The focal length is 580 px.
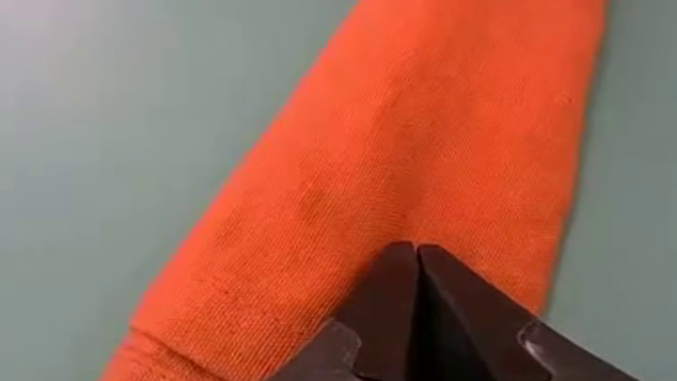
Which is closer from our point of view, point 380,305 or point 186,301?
point 380,305

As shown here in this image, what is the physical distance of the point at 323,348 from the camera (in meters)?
0.068

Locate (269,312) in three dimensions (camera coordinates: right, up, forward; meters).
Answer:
(-0.012, -0.022, 0.107)

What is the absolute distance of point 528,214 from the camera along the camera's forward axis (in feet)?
0.398

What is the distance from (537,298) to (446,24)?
0.214 ft

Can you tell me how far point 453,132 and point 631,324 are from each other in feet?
0.177

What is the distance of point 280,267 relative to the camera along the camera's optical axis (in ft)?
0.360

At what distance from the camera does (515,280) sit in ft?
0.376

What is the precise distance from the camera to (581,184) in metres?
0.133

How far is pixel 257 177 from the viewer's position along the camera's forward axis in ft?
0.392

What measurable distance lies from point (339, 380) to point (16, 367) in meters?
0.114

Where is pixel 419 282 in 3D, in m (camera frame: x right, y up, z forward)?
(0.013, -0.014, 0.091)

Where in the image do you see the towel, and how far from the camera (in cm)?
[446, 116], 12.6 cm

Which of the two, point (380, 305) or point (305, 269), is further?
point (305, 269)

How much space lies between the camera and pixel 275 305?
0.352 ft

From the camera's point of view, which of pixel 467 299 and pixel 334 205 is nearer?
pixel 467 299

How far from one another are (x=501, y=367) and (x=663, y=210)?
86mm

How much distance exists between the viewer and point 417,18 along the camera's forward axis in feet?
0.435
